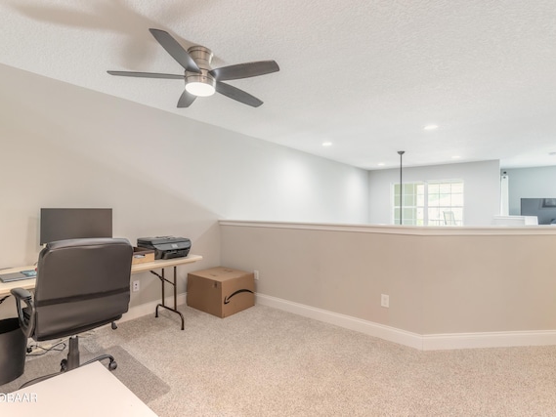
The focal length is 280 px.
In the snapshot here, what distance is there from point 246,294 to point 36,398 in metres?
2.59

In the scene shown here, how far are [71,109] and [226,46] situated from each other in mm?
1716

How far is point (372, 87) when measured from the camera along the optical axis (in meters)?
2.74

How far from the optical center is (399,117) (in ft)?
11.9

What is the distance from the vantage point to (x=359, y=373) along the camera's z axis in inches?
84.2

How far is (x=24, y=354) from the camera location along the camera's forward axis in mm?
2017

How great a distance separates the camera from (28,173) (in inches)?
95.8

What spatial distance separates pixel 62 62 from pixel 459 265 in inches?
149

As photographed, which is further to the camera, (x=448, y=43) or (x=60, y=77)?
(x=60, y=77)

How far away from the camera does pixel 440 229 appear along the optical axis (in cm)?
250

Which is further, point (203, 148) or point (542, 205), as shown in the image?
point (542, 205)

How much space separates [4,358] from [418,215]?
26.9ft

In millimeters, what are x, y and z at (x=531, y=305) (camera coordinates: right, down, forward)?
(2294, 879, 2616)

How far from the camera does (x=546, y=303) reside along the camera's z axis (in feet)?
8.63

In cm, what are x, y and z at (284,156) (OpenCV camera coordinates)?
(12, -96, 526)

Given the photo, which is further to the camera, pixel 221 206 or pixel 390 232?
pixel 221 206

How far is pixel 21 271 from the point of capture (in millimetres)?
2182

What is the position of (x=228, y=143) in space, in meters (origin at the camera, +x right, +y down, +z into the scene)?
(-0.75, -0.97, 4.17)

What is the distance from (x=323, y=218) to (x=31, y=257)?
510 cm

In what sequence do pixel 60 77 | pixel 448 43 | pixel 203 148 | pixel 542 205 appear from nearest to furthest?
pixel 448 43
pixel 60 77
pixel 203 148
pixel 542 205

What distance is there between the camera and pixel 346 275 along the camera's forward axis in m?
2.97

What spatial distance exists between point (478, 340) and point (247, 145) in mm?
3707

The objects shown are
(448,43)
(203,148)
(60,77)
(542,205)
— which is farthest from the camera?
(542,205)
